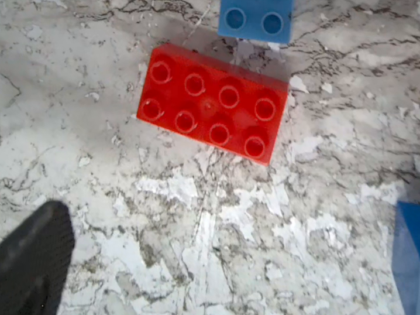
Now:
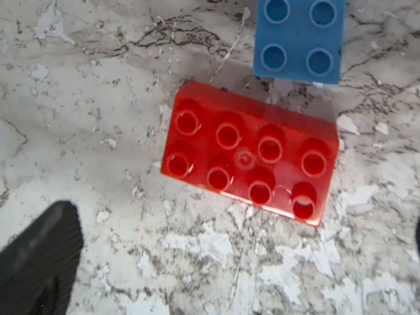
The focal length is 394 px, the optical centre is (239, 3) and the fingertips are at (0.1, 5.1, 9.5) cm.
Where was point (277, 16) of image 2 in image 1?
out of view
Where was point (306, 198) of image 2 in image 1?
[258, 138]
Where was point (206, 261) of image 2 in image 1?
[174, 202]
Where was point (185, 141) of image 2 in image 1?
[158, 89]
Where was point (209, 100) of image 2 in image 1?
[181, 57]
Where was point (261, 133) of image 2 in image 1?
[222, 83]
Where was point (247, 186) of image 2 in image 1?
[208, 128]
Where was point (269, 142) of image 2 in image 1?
[228, 90]
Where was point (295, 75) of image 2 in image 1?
[252, 35]
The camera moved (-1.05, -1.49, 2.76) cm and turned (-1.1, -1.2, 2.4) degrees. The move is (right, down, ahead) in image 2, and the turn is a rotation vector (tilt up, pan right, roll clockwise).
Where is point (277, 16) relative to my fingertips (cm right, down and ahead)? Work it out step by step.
Match in image 1: out of view, so can't triangulate
Depth by eye ≈ 14.3 cm
Right of the camera = (x − centre x) × depth ÷ focal length = (277 − 239) × 14.3 ÷ 394 = 1.4 cm
Down from the camera = (y − centre y) × depth ÷ focal length = (16 − 3) × 14.3 ÷ 394 = 0.5 cm
Offset = (right, down, depth) − fingertips = (1.4, 0.5, 14.3) − (0.1, 5.1, 9.5) = (1.3, -4.6, 4.8) cm
Between the fingers? no
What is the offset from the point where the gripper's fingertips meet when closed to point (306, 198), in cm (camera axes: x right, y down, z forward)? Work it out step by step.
Match in image 1: (258, 138)
Lens distortion: small
With the camera's turn undone = (258, 138) rotated by (1.1, 1.2, -2.4) degrees = (272, 129)
Parallax in y = 129 − 198 = -69 px
Pixels from centre = 129 − 3 = 126 px
Depth = (focal length × move down − pixels from centre × move ahead) ÷ parallax = (394 × (-1.49) − 126 × 2.76) ÷ (-69) = (-587.06 − 347.76) ÷ (-69) = -934.82 ÷ (-69) = 13.5 cm
Right of the camera ≈ 2.3 cm
Down from the camera ≈ 6.3 cm
Offset = (right, down, depth) − fingertips = (2.3, 6.3, 13.5) − (0.1, 5.1, 9.5) = (2.2, 1.2, 4.0) cm
Between the fingers? no
